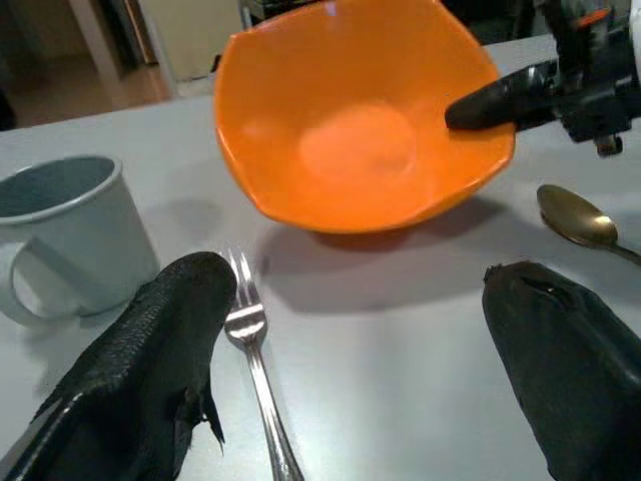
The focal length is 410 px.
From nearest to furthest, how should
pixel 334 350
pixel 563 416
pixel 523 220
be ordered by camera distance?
pixel 563 416
pixel 334 350
pixel 523 220

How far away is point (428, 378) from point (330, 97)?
0.23m

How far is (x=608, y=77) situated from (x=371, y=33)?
18.0 centimetres

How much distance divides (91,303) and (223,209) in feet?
0.46

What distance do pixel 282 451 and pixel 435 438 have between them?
0.233 feet

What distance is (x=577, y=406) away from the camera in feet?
0.22

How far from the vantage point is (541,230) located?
0.959 ft

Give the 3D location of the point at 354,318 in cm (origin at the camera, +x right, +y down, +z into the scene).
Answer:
(1.9, 4.8, 24.9)

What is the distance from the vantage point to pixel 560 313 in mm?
72

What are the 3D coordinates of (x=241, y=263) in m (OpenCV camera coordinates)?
(-0.061, 0.017, 0.303)

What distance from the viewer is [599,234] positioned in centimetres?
27.1

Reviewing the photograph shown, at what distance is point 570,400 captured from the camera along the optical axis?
0.228ft

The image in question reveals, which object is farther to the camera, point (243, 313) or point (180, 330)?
point (243, 313)

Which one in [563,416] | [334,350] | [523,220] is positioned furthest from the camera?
[523,220]

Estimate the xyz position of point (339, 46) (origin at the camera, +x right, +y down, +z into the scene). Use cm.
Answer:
(1.3, -15.6, 32.7)

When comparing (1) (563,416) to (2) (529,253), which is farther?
(2) (529,253)

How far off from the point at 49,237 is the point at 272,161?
15.1 centimetres

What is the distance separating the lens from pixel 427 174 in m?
0.29

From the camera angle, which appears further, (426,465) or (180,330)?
(426,465)

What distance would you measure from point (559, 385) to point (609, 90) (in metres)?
0.19

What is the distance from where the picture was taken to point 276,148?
315mm

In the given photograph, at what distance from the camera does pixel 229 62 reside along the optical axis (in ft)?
0.97

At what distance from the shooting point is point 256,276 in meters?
0.29
